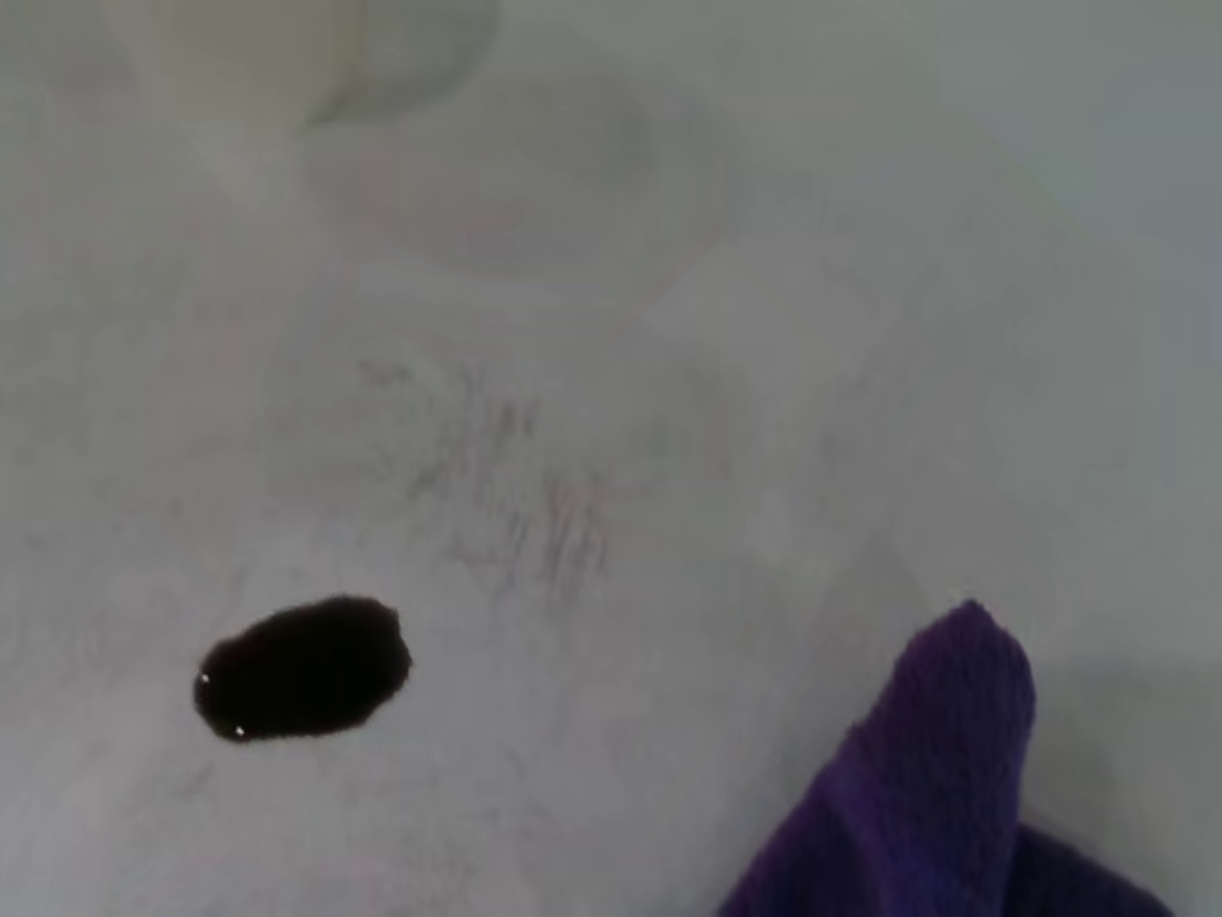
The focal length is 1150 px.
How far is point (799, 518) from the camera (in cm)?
25.8
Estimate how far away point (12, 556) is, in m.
0.24
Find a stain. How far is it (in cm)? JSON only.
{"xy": [302, 665], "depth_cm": 23.7}
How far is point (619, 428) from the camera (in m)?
0.26
